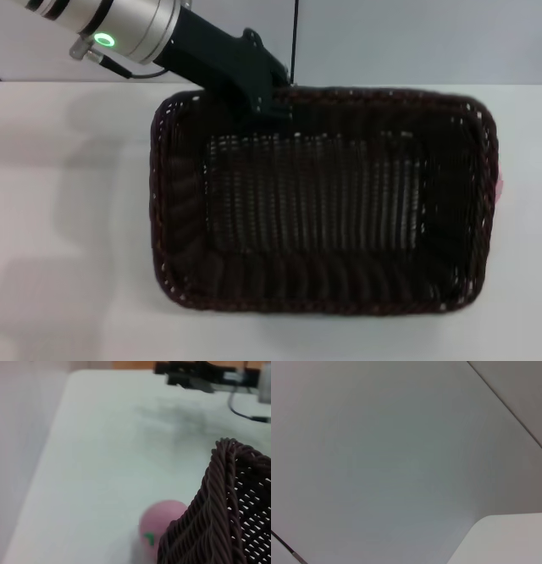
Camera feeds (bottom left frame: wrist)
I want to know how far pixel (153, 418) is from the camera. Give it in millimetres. About 652 mm
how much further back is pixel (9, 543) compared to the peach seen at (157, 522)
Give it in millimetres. About 62 mm
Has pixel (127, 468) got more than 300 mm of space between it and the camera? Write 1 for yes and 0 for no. 1
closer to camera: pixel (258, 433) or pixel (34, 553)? Pixel (34, 553)
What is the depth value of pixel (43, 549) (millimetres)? About 452 mm
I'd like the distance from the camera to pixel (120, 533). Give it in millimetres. About 469 mm
